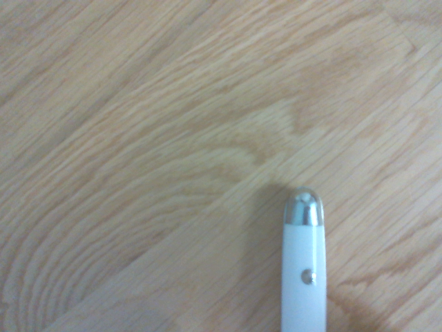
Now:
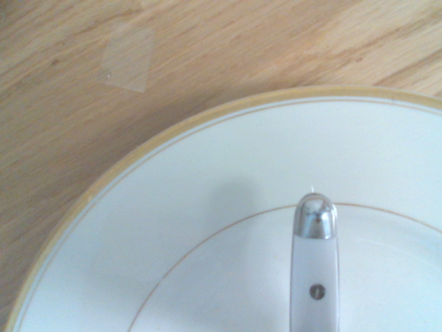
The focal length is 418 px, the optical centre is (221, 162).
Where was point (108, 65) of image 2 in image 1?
out of view
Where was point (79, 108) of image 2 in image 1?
out of view
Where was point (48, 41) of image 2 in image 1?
out of view
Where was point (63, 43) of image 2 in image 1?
out of view
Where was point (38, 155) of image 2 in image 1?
out of view
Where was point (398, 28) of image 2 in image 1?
out of view
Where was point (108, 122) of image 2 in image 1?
out of view
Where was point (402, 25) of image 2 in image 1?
out of view
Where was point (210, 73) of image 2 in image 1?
out of view
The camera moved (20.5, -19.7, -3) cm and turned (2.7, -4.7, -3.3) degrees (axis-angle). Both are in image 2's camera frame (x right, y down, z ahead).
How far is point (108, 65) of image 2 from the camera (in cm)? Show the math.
Same point in image 1: out of view, so can't triangulate
Estimated depth ≈ 20.1 cm
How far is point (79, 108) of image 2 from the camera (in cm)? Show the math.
Same point in image 1: out of view, so can't triangulate
Estimated depth ≈ 20.0 cm
